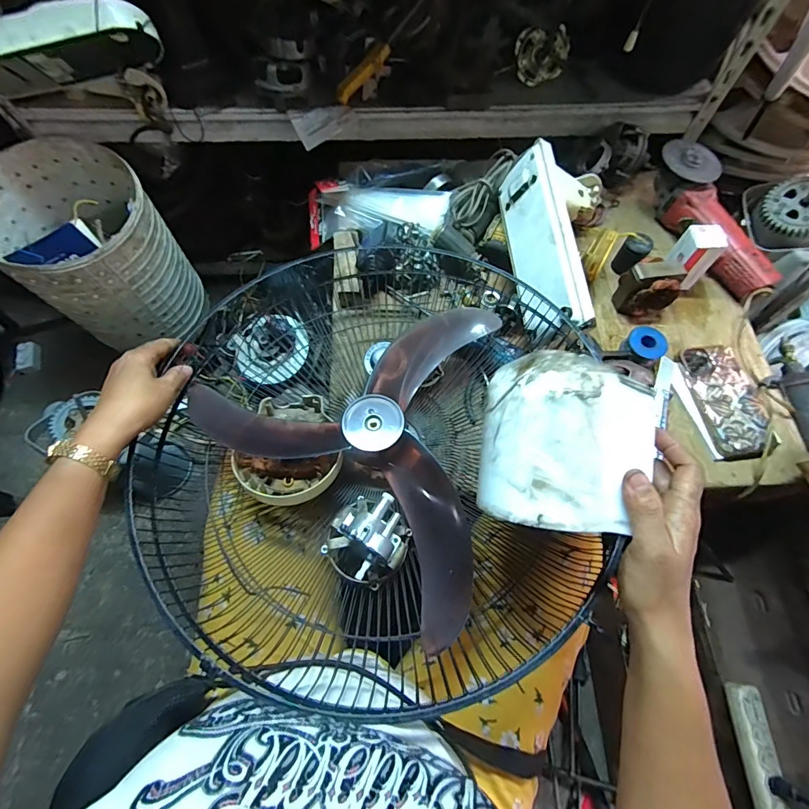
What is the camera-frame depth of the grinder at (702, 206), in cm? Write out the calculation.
Opposite edges: (665, 144), (746, 298)
Actual size across the line of sight ≈ 28.2 cm
Size in pixels = √((746 - 665)² + (298 - 144)²) = 174 px
Focal length ≈ 410 px
Distance from the camera = focal length × actual size / size in pixels = 410 × 28.2 / 174 = 66.4 cm
